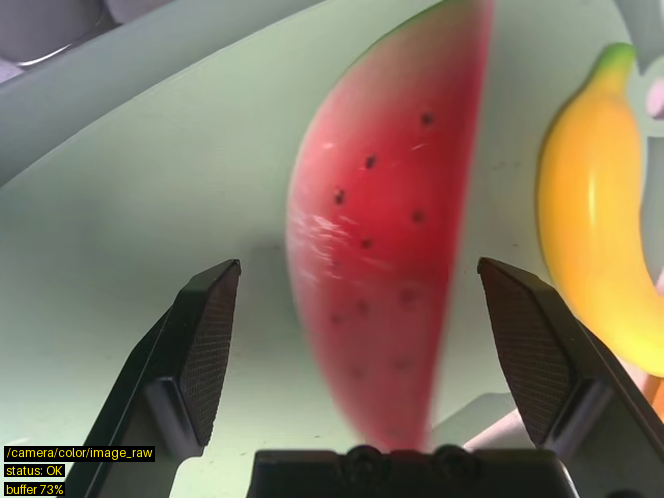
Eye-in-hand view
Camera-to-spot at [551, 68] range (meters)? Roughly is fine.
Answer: 0.14 meters
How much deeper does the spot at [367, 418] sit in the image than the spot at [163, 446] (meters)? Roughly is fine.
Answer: 0.08 meters
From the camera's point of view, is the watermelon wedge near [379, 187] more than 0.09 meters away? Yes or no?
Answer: Yes
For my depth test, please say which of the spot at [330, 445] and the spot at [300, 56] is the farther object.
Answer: The spot at [330, 445]
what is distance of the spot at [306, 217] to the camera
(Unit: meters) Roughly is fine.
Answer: 0.14 meters
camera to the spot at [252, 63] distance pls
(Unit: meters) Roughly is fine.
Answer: 0.12 meters
